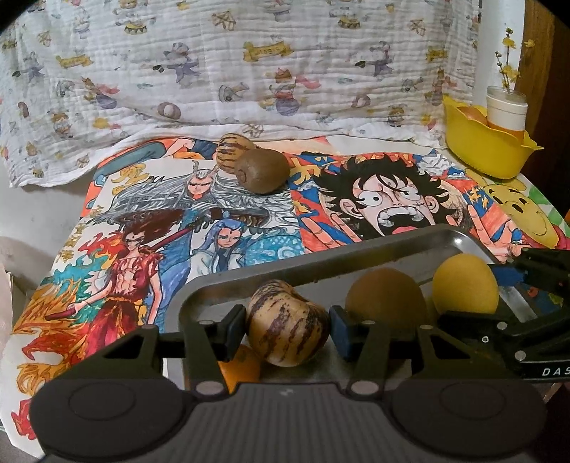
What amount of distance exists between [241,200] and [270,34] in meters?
0.251

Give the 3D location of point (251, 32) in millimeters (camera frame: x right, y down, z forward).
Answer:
(-50, -300, 276)

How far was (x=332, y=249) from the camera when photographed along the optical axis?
0.725 feet

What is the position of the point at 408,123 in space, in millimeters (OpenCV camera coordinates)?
(238, -241, 437)

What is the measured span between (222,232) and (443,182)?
0.306 metres

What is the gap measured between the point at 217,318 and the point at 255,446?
0.152 m

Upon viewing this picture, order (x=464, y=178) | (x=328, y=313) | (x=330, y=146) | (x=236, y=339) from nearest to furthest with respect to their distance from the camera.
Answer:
(x=236, y=339) → (x=328, y=313) → (x=464, y=178) → (x=330, y=146)

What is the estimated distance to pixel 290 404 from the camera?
53 millimetres

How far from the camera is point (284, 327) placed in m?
0.129

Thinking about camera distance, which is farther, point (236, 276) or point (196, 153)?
point (196, 153)

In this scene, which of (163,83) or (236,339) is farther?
(163,83)

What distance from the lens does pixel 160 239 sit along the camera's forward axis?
0.230 metres

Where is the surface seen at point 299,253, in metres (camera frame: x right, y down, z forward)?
(0.011, 0.006, 0.233)

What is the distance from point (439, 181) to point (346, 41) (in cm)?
25.5

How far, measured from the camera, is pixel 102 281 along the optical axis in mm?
188

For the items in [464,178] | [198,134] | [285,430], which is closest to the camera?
[285,430]

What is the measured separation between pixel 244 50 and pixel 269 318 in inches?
14.09

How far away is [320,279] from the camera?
0.696 ft

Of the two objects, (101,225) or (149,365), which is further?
(101,225)

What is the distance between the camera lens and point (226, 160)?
297mm

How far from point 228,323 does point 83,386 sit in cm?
7.3

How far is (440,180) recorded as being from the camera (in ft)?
1.073

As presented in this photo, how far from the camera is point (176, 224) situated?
0.821 feet
